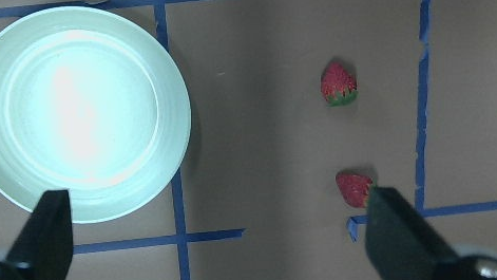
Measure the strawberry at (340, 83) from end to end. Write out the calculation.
Physical size ≈ 3.0 cm
Opposite edges: (321, 85), (356, 82)
Size in the image = √((356 − 321)² + (85 − 82)²) = 35 px
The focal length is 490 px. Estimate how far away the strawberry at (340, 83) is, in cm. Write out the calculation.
Depth = focal length × physical size ÷ size in the image = 490 × 3.0 ÷ 35 = 42.0 cm
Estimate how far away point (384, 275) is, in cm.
13.2
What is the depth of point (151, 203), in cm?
48.3
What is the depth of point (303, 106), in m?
0.465
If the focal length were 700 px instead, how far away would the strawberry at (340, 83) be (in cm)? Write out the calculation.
Depth = focal length × physical size ÷ size in the image = 700 × 3.0 ÷ 35 = 60.0 cm
